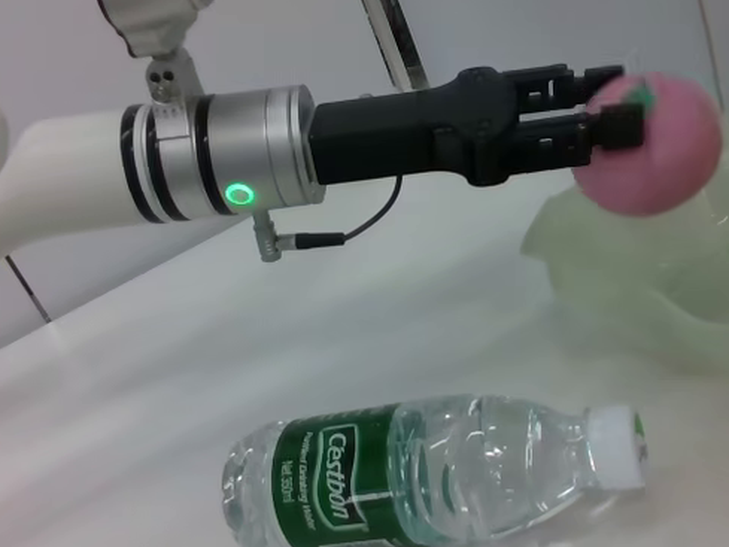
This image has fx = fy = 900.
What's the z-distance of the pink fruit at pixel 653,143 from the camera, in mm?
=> The pink fruit at pixel 653,143 sits about 381 millimeters away.
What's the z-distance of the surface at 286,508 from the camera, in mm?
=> The surface at 286,508 sits about 380 millimeters away.
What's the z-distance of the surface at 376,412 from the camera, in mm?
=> The surface at 376,412 sits about 388 millimeters away.
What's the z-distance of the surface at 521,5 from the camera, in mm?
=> The surface at 521,5 sits about 719 millimeters away.
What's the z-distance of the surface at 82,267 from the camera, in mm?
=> The surface at 82,267 sits about 848 millimeters away.
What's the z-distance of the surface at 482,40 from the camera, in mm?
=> The surface at 482,40 sits about 798 millimeters away.
